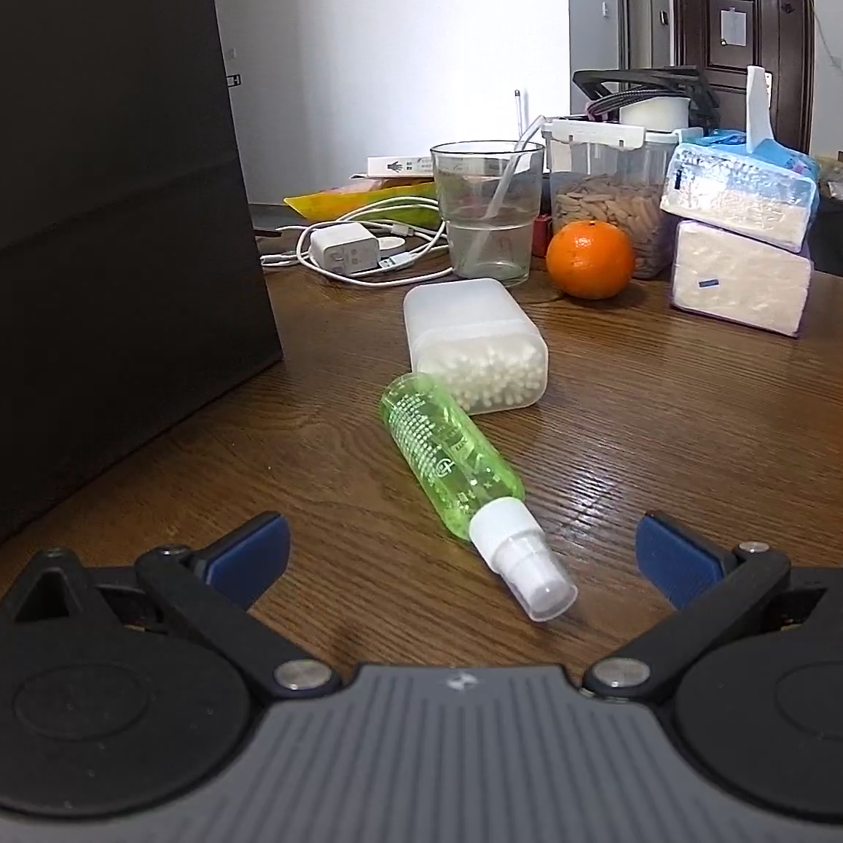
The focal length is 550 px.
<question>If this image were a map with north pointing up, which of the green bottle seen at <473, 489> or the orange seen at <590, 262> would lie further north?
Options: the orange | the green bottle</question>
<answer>the orange</answer>
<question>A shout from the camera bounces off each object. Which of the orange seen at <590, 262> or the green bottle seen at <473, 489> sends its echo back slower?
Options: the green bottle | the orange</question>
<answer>the orange</answer>
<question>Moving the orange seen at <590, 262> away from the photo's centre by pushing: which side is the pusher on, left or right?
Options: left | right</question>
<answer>left</answer>
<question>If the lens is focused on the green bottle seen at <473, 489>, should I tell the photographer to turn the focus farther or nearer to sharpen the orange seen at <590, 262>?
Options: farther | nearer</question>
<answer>farther</answer>
